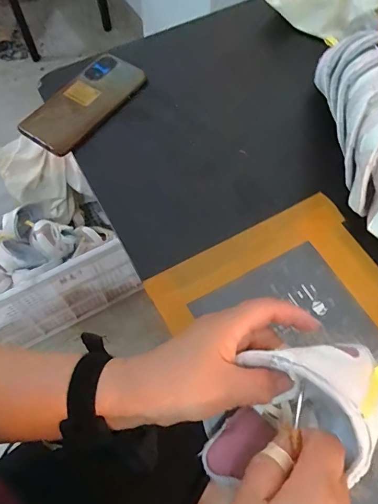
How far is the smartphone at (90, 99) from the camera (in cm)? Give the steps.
Opposite edges: (36, 143), (131, 63)
Physical size parallel to the image plane ~ 15.6 cm
Size in pixels = sqrt((131 - 36)**2 + (143 - 63)**2) = 124 px
Focal length ~ 400 px
Depth = focal length * physical size / size in pixels = 400 * 15.6 / 124 = 50.3 cm
